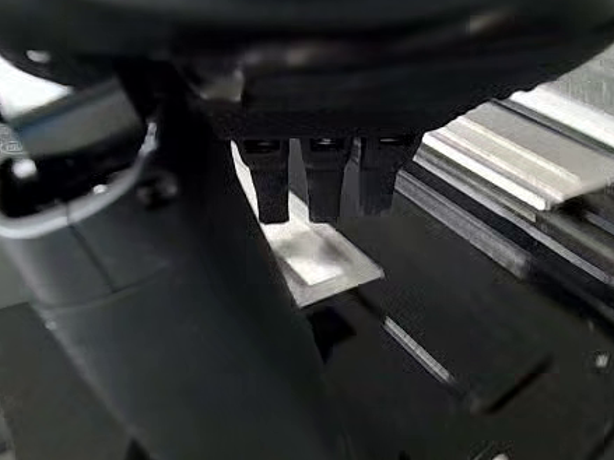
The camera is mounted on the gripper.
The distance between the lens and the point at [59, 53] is 5.2 cm.
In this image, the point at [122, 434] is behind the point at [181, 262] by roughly 5.5 cm.
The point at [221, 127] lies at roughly 6.8 cm from the camera.
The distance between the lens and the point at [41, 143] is 5.5 cm.
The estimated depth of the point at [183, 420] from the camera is 6.6 cm.
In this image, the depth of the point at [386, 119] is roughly 6.8 cm.
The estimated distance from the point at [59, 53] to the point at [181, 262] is 2.9 cm.
